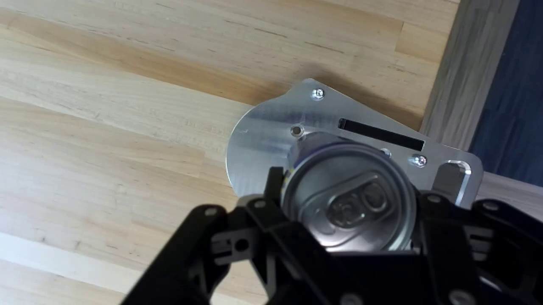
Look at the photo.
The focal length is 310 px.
Prompt: What depth does the camera see the tabletop located at (127, 178) at? In cm, please. Use a full sentence.
Response: Relative to the camera, the tabletop located at (127, 178) sits at a depth of 36.9 centimeters.

Prompt: How far does the cut-out located at (449, 180) sit from the tabletop located at (127, 178)? In cm, please. Reply in plain English.
Response: Straight-line distance, the tabletop located at (127, 178) to the cut-out located at (449, 180): 37.2 centimeters.

Prompt: hey which is further back, the point at (96, 229) or the point at (241, 217)
Use a full sentence.
Response: Measured from the camera, the farther of the point at (96, 229) and the point at (241, 217) is the point at (96, 229).

Prompt: what is distance of the cut-out located at (449, 180) to the camera
In cm, please. Use a full sentence.
Response: As far as I can tell, the cut-out located at (449, 180) is 35.3 centimeters from the camera.

Prompt: In this picture, how far from the camera is the point at (518, 56)? In cm, please. Use a full sentence.
Response: Looking through the camera, the point at (518, 56) is about 111.7 centimeters away.

Prompt: Which one is farther, camera-wise: the point at (244, 153) or the point at (515, 245)? Use a full sentence.
Response: Measured from the camera, the farther of the point at (244, 153) and the point at (515, 245) is the point at (244, 153).

